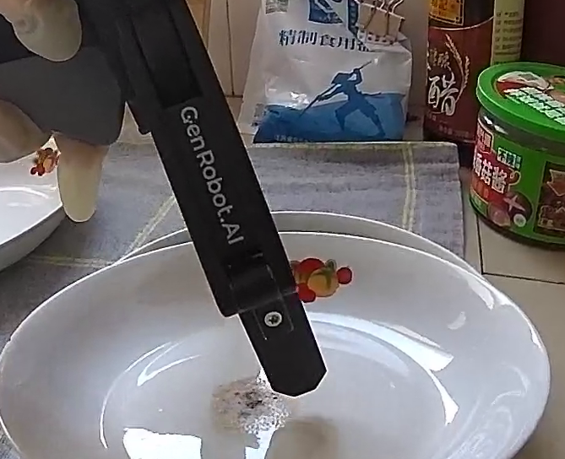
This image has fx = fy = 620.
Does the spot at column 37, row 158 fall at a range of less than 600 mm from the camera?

Yes

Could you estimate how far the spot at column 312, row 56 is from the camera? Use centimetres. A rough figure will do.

44

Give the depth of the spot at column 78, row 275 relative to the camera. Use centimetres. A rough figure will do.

32

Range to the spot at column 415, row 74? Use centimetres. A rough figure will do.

45

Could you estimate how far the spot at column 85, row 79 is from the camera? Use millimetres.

181

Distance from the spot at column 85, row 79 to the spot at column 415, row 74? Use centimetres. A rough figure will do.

32

